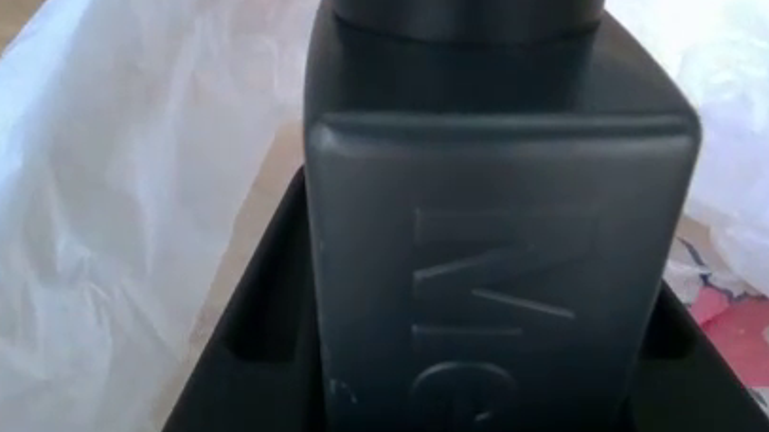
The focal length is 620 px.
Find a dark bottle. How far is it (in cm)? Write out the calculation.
Pixel: (502, 124)
Edge pixels: (307, 162), (694, 162)
Span in pixels = 694 - 307 = 387 px
Physical span: about 3.5 cm
Depth = focal length * physical span / span in pixels = 620 * 3.5 / 387 = 5.6 cm
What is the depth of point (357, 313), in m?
0.06
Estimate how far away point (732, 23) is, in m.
0.19
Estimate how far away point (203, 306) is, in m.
0.14
